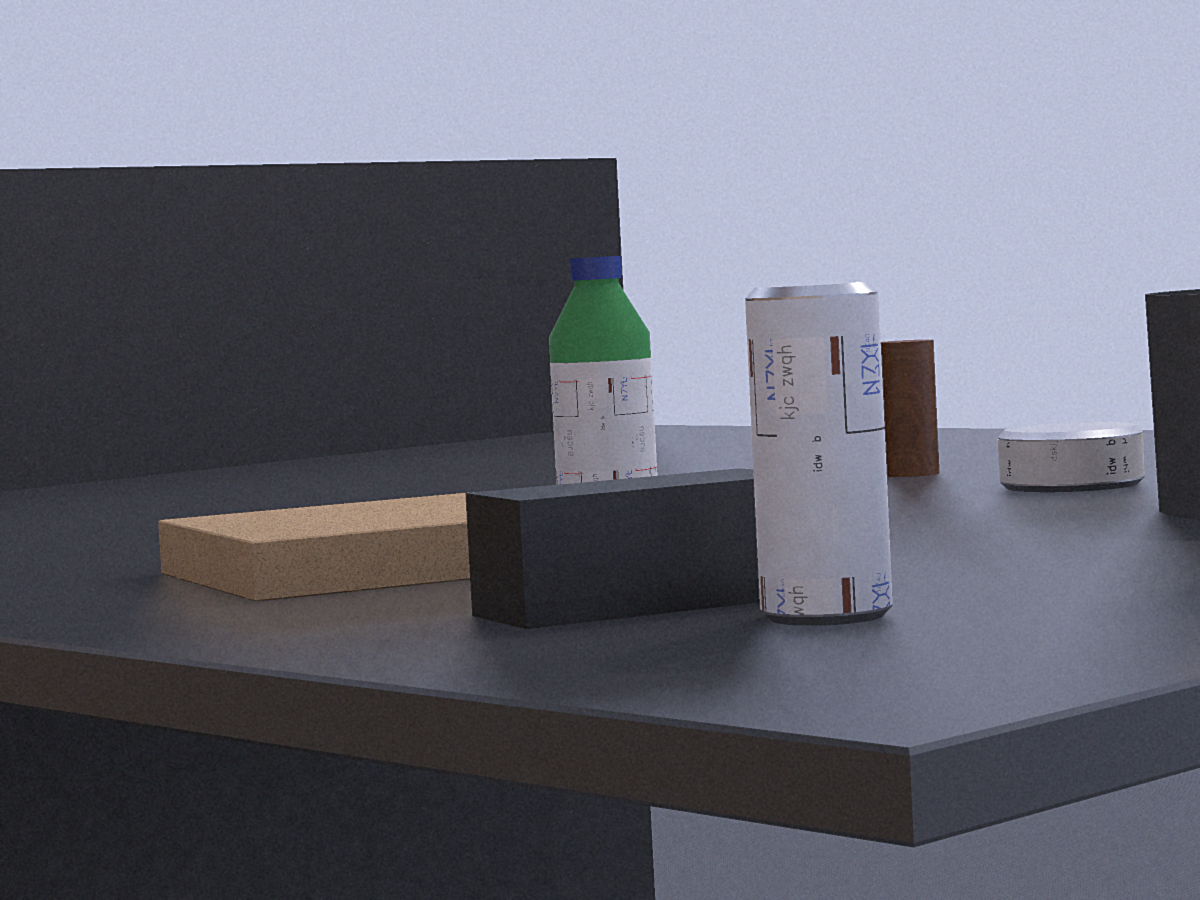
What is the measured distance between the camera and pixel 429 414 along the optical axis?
2.34 metres

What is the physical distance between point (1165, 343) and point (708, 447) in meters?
0.74

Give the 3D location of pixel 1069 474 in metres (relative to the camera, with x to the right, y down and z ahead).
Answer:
(0.272, 0.014, 1.600)

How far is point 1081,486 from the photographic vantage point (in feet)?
5.25

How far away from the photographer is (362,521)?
52.89 inches

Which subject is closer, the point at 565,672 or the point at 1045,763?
the point at 1045,763

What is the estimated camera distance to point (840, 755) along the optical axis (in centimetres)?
83.4

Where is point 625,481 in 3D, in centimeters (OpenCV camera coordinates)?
(1.1, 1.4, 119.0)

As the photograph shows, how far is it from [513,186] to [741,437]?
1.105 feet

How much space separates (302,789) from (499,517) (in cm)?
116.1

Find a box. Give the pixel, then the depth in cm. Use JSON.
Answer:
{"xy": [321, 548], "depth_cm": 128.4}

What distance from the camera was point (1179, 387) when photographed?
55.74 inches

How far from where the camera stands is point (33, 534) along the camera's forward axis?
66.39 inches

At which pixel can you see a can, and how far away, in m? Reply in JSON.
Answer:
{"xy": [1071, 457], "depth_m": 1.599}

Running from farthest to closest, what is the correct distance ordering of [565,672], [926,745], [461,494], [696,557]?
1. [461,494]
2. [696,557]
3. [565,672]
4. [926,745]

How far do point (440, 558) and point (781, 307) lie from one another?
0.956 ft

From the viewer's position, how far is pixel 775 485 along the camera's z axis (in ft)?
3.58

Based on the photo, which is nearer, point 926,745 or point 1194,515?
point 926,745

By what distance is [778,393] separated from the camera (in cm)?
108.5
